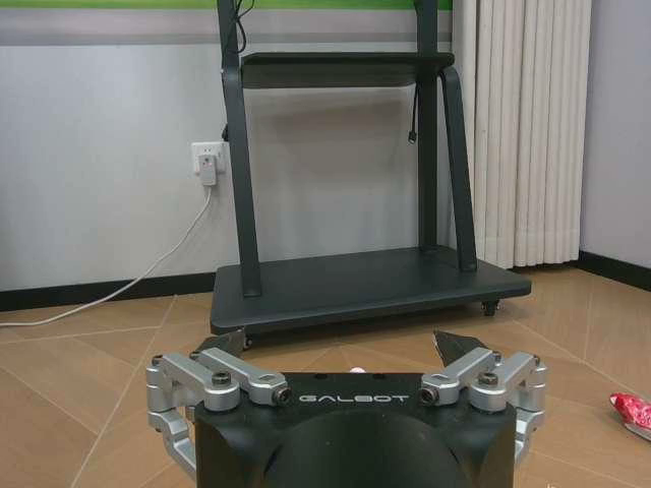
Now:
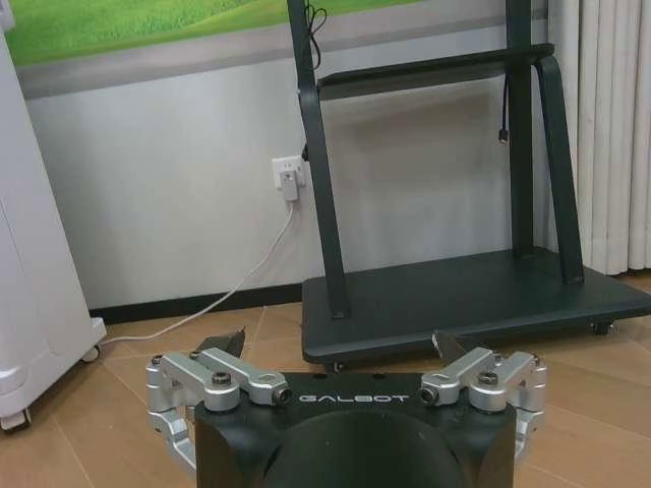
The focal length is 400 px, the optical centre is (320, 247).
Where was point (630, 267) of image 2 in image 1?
[515, 264]
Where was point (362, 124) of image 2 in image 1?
[284, 117]
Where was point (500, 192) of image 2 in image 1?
[409, 193]
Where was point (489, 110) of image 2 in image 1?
[401, 116]
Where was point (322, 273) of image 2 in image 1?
[237, 261]
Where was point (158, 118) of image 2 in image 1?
[66, 86]
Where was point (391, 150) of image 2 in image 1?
[310, 145]
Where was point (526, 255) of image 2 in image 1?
[430, 250]
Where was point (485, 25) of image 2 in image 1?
[400, 39]
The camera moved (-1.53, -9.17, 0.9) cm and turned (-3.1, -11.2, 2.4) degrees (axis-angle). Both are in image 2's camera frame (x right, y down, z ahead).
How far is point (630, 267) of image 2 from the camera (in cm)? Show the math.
Match in image 1: (515, 264)
Lens distortion: small
With the camera's turn undone = (515, 264) rotated by (3.1, 11.2, -2.4) degrees = (624, 232)
Disparity in y = 232 − 267 = -35 px
Pixels from centre = 232 − 247 = -15 px
Depth = (focal length × move down − pixels from centre × move ahead) ÷ disparity = (400 × (-9.17) − (-15) × 0.9) ÷ (-35) = (-3668 − (-13.5)) ÷ (-35) = -3654.5 ÷ (-35) = 104.4 cm
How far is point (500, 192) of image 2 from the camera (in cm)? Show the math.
Match in image 1: (409, 193)
Lens distortion: small
With the camera's turn undone = (409, 193) rotated by (3.1, 11.2, -2.4) degrees = (494, 161)
Disparity in y = 161 − 192 = -31 px
Pixels from centre = 161 − 247 = -86 px
Depth = (focal length × move down − pixels from centre × move ahead) ÷ disparity = (400 × (-9.17) − (-86) × 0.9) ÷ (-31) = (-3668 − (-77.4)) ÷ (-31) = -3590.6 ÷ (-31) = 115.8 cm
